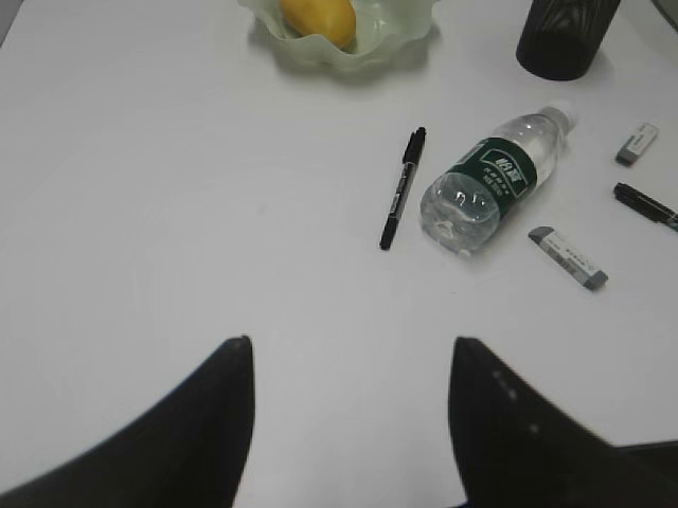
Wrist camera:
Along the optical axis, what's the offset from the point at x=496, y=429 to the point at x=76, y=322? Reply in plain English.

My estimate is 0.282 meters.

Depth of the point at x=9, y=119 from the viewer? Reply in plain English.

Looks like 0.491 meters.

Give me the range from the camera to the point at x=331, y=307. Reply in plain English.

About 0.381 meters.

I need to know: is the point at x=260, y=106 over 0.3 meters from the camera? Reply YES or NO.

YES

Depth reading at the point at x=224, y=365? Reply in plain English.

Estimated at 0.101 meters.

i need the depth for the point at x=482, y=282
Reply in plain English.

Around 0.397 meters.

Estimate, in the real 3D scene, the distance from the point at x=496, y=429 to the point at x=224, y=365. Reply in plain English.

Roughly 0.051 meters.

